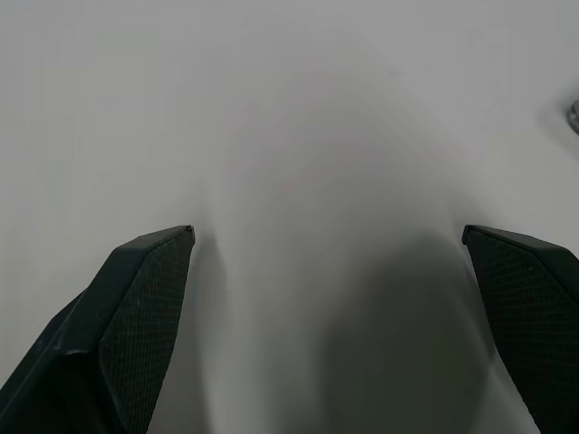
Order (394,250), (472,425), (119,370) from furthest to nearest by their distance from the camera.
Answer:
(394,250) > (472,425) > (119,370)

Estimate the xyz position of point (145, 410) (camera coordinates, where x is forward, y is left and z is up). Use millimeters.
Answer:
(70, 25, -34)

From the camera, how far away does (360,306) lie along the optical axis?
99 mm

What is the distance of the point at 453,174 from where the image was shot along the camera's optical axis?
0.115 metres

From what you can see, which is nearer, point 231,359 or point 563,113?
point 231,359

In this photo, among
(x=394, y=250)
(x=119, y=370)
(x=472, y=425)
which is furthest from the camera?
(x=394, y=250)

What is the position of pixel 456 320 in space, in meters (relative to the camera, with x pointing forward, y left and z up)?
(0.096, -0.040, -0.025)

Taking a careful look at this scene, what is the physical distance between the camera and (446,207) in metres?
0.110

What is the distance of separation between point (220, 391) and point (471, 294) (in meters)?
0.064

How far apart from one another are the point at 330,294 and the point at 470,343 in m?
0.034

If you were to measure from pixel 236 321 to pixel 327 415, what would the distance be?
30mm

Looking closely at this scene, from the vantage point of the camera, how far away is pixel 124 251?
0.239 feet

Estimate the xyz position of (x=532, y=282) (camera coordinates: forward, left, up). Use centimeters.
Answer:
(7.2, -4.4, -1.2)

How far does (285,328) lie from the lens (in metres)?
0.098

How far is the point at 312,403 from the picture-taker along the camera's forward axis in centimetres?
8.9

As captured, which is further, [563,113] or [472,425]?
[563,113]

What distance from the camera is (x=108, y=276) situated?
0.067 m

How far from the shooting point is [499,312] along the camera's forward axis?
84 millimetres

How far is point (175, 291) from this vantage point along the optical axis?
0.085 m

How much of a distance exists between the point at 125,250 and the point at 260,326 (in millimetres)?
40

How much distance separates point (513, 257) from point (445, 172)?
0.042 m

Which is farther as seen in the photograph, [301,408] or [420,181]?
[420,181]
